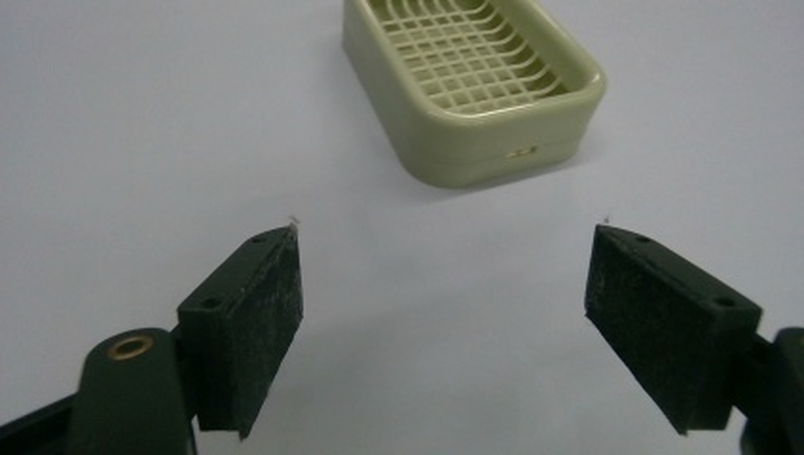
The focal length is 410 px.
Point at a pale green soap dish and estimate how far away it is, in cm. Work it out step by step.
Location: (471, 84)
Edge pixels: (366, 93), (603, 93)
Size in the image = 603 - 366 = 237 px
Real size ≈ 10.0 cm
Distance = focal length × real size / size in the image = 410 × 10.0 / 237 = 17.3 cm
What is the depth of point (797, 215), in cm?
17.6
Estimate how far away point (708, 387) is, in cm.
6.7
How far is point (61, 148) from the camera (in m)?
0.165
